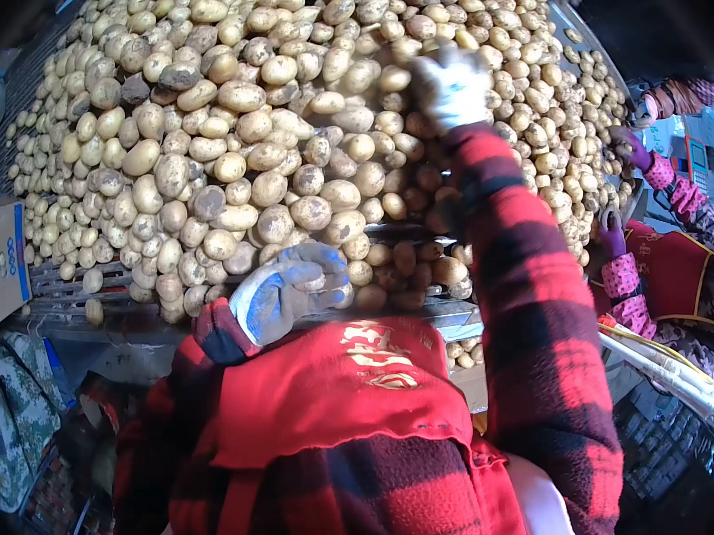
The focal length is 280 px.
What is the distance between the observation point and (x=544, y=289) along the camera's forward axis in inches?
7.38

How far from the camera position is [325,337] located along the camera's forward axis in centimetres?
30.3

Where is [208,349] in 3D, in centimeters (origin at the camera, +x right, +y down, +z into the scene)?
(-16.4, 9.0, 26.3)

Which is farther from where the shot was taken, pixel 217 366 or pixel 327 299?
pixel 327 299

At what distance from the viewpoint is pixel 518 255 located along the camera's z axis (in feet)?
0.727

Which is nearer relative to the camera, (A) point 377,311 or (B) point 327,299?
(B) point 327,299

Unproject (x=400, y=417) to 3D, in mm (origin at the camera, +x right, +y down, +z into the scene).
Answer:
(28, 92, 150)

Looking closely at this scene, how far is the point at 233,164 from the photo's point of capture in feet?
1.002

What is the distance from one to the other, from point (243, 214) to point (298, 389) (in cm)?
25.5

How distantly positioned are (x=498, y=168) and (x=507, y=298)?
15.0cm

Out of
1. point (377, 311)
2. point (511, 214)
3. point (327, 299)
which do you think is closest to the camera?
point (511, 214)

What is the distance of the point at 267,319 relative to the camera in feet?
0.988

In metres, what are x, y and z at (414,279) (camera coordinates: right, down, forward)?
(0.095, 0.019, 0.449)

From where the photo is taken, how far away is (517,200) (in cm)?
24.4

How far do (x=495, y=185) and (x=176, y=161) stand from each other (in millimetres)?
372

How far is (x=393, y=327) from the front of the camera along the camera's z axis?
36.1cm

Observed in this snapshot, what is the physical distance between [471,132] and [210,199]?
0.336m

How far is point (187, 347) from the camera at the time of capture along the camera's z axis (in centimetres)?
26.5

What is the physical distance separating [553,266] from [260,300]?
29.2cm

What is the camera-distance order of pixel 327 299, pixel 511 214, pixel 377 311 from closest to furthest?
pixel 511 214 → pixel 327 299 → pixel 377 311

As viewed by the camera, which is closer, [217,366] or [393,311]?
[217,366]

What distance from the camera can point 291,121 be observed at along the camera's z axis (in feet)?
1.146

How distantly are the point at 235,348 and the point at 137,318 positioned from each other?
0.332 metres
